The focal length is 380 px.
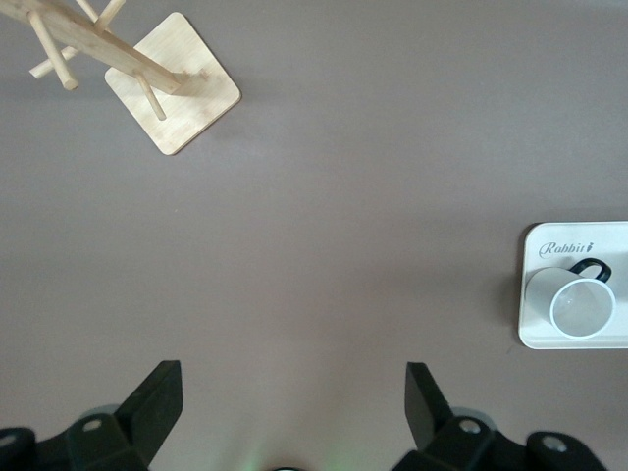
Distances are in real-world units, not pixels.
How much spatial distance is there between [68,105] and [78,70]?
2.31 inches

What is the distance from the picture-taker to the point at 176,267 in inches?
25.93

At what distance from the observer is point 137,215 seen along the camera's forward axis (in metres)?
0.645

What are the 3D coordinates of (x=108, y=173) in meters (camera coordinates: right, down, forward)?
(-0.350, -0.111, 0.634)

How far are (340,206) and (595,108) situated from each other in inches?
16.87

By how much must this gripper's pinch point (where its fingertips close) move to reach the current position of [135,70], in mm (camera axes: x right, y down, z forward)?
(-212, -270, 298)

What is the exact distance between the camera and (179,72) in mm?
592

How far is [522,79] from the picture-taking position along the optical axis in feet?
1.930

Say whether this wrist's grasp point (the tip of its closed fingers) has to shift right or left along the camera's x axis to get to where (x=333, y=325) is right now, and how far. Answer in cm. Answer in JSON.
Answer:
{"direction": "right", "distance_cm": 3.8}

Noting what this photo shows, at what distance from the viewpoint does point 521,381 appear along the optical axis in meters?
0.676

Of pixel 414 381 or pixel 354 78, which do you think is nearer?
pixel 414 381

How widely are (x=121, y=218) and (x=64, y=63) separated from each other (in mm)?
399

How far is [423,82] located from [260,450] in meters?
0.713

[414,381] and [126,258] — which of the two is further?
[126,258]

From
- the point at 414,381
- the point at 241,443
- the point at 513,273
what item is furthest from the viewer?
the point at 241,443

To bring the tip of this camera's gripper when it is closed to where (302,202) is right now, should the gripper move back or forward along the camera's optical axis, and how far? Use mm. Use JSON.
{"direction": "forward", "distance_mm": 468}

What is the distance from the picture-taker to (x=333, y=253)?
646mm

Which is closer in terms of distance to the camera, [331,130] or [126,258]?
[331,130]

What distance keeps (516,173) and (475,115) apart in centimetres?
11.6

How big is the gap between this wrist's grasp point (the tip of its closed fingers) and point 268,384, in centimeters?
57.0

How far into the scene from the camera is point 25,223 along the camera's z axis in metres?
0.653

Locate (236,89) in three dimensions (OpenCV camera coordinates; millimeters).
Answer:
(-126, -236, 596)

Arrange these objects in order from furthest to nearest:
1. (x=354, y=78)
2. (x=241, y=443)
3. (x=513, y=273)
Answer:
(x=241, y=443)
(x=513, y=273)
(x=354, y=78)

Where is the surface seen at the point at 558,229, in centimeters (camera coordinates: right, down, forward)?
(40.0, -1.7, 62.4)

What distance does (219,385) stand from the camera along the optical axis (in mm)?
695

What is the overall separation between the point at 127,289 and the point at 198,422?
11.09 inches

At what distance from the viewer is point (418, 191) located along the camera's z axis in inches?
24.54
